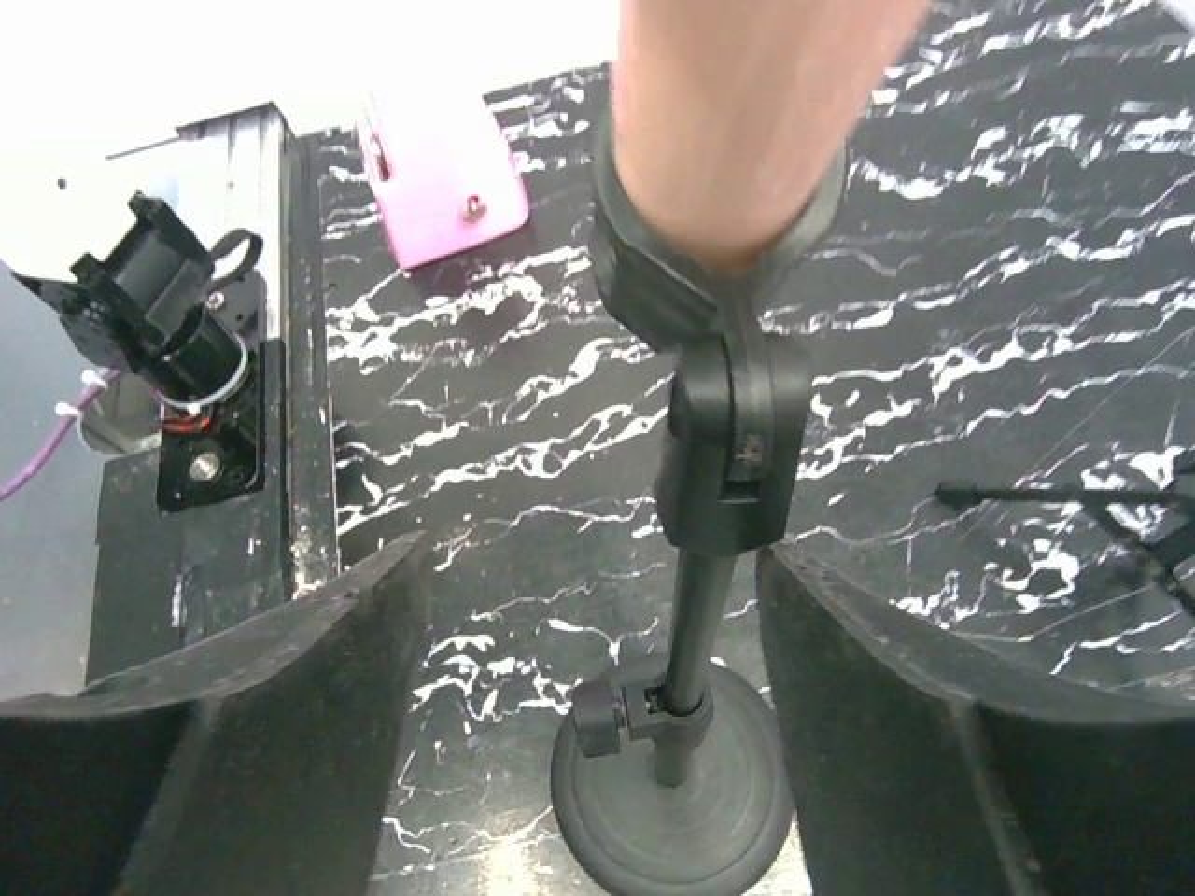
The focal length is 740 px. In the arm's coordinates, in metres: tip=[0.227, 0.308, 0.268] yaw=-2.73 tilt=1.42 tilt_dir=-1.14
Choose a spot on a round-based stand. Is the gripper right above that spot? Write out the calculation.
Round-based stand: pixel (706, 835)
Where the gripper would land: (630, 680)
Gap right in the image ≈ 0.023 m
Gap up in the image ≈ -0.033 m
Image right, in the arm's axes = (cos(yaw), sin(yaw)) = (cos(-2.73), sin(-2.73)) = (-0.916, -0.400)
Image up, in the arm's axes = (-sin(yaw), cos(yaw)) = (0.400, -0.916)
Move = gap right · image right + gap up · image up = 0.023 · (-0.916, -0.400) + (-0.033) · (0.400, -0.916) = (-0.034, 0.021) m
Goal = tip + move = (0.227, 0.308) + (-0.034, 0.021) = (0.193, 0.329) m
Length of the move = √((-0.034)² + 0.021²) = 0.040 m
Lined up (within 0.02 m)? 0.040 ≥ 0.02, so no
